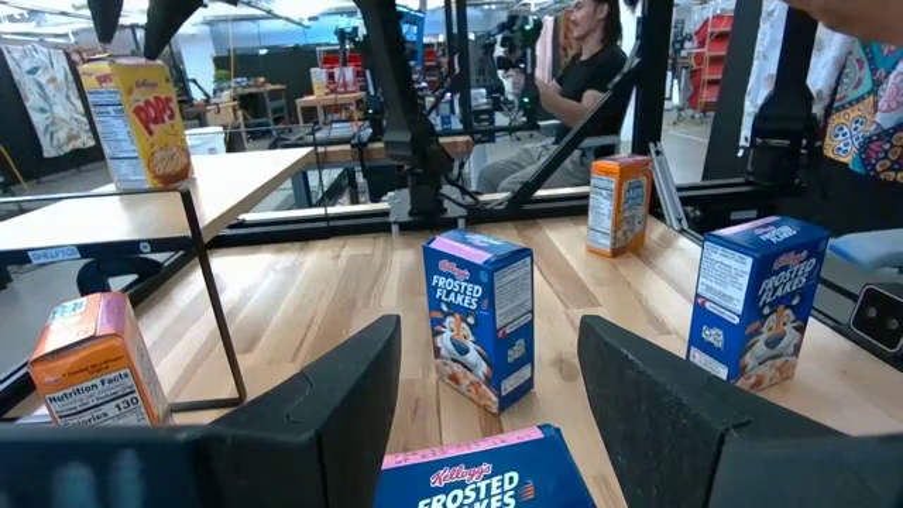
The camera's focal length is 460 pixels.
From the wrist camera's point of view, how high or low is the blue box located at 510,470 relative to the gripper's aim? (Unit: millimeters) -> 52mm down.
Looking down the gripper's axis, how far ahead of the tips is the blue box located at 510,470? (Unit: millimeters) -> 11mm.
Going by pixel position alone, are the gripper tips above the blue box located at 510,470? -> Yes.
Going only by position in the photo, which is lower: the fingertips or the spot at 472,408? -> The spot at 472,408.
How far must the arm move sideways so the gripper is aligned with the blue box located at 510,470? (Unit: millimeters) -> 6mm right.
